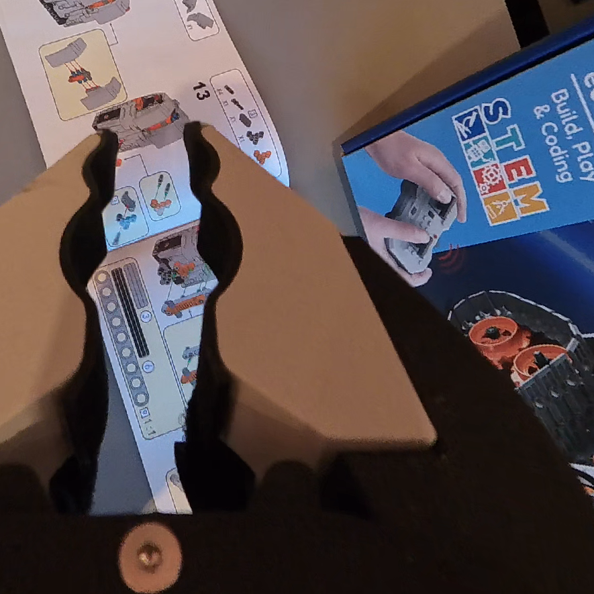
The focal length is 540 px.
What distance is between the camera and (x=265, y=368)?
77 mm

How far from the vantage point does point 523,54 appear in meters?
0.22

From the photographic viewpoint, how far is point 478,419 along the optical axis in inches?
3.09

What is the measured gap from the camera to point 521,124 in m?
0.23

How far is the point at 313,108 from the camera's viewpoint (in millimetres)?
316

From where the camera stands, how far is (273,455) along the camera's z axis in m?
0.08

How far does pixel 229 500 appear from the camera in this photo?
0.30 metres

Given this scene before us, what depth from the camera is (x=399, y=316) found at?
0.292 ft

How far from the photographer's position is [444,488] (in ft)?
0.23
